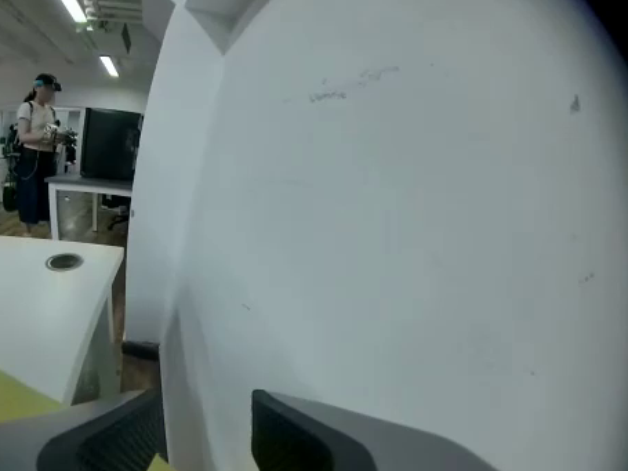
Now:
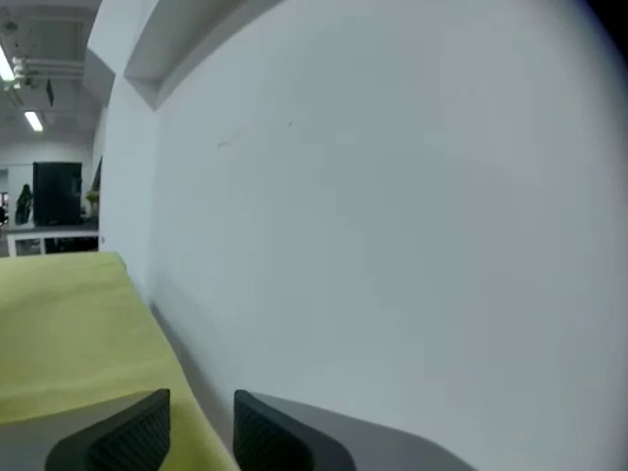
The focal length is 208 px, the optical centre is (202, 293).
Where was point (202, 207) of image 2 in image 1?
[255, 228]
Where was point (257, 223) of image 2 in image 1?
[369, 374]
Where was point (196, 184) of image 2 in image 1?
[257, 176]
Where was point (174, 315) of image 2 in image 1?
[188, 347]
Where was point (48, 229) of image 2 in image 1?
[93, 184]
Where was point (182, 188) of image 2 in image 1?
[235, 175]
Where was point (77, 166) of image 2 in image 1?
[135, 117]
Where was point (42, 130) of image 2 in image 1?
[117, 76]
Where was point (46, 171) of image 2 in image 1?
[101, 119]
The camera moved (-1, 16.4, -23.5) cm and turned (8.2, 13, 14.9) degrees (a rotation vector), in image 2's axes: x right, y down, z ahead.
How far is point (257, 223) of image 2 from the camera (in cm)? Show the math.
Same point in image 1: (369, 374)
Lens distortion: too large to triangulate
Depth ≈ 35.0 cm
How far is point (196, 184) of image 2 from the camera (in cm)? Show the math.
Same point in image 1: (257, 176)
Lens distortion: too large to triangulate
Depth ≈ 51.1 cm
